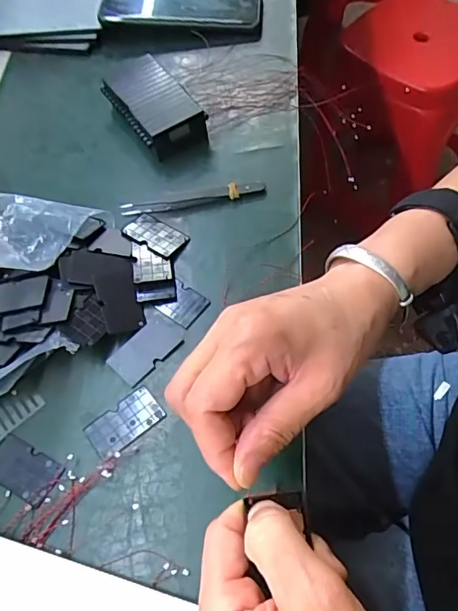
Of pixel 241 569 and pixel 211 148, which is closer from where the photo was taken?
pixel 241 569

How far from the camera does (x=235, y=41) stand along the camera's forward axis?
19.95 inches

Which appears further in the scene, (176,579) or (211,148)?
(211,148)

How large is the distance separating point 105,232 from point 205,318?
114 mm

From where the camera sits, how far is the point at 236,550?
0.686 ft

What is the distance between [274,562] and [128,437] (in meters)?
0.159

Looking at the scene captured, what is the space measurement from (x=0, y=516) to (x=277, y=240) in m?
0.265

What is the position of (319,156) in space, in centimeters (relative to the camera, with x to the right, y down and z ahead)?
(8.6, -14.0, 46.0)

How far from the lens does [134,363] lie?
0.344 metres

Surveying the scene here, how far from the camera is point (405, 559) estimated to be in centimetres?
41.3

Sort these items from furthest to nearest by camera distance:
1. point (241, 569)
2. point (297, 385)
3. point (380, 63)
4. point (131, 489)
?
point (380, 63)
point (131, 489)
point (297, 385)
point (241, 569)

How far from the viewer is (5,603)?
272 millimetres

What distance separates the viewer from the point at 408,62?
97.4 cm

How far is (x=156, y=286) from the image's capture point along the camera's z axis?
36.9 cm

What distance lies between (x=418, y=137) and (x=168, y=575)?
0.972 meters

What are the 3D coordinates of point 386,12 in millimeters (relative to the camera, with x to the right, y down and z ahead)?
(309, -572, 957)

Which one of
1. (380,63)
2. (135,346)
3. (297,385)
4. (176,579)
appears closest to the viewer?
(297,385)

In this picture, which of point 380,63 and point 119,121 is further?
point 380,63

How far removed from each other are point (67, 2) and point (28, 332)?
395 millimetres

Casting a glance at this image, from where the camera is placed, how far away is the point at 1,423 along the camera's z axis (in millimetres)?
337

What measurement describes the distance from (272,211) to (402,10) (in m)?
0.821

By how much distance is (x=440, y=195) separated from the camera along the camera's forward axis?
0.294 m

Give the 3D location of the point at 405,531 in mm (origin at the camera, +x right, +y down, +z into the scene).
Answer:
(167, 213, 437)
